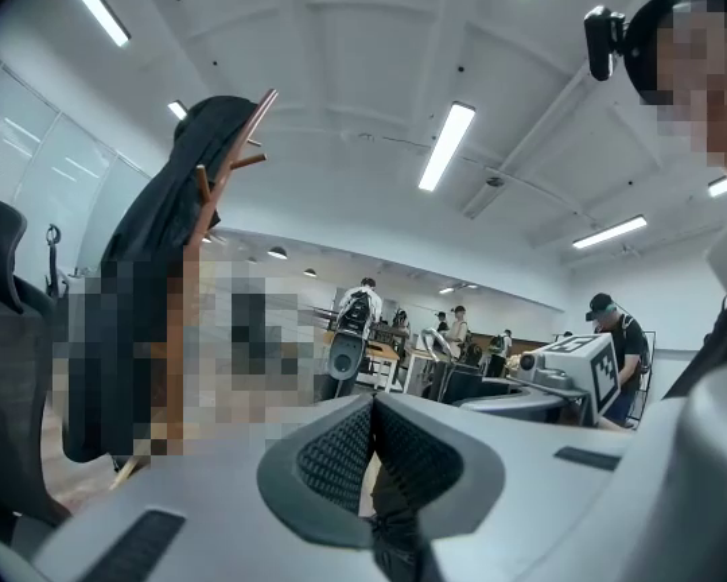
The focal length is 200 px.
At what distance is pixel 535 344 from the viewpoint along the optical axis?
387.3cm

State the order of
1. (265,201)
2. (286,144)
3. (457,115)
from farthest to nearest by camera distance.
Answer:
1. (265,201)
2. (286,144)
3. (457,115)

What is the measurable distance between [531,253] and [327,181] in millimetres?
4376

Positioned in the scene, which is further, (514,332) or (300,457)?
(514,332)

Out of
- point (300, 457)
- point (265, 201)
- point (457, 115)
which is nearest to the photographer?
point (300, 457)

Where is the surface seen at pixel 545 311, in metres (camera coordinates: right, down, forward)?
(4.371, 0.485, 3.865)

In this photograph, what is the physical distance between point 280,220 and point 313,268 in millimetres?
1328

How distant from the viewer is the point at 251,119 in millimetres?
444

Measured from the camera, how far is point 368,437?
0.304 feet

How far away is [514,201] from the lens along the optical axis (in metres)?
2.867

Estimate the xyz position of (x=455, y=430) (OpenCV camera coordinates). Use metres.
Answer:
(0.033, 0.051, 0.061)

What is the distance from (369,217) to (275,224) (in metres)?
1.821

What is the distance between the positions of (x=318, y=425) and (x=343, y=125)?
3582 mm

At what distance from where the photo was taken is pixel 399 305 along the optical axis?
173.03 inches

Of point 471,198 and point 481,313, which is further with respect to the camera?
point 481,313

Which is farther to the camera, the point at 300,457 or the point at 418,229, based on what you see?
the point at 418,229

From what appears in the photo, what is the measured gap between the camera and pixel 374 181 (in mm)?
3506

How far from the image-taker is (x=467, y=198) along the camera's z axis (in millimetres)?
3281

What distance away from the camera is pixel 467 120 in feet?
4.285

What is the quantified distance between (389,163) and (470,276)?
248.7 cm

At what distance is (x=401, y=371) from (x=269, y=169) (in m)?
4.734

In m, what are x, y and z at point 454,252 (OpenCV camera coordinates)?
(1.689, -0.722, 3.560)

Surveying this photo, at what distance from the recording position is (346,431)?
0.258 feet
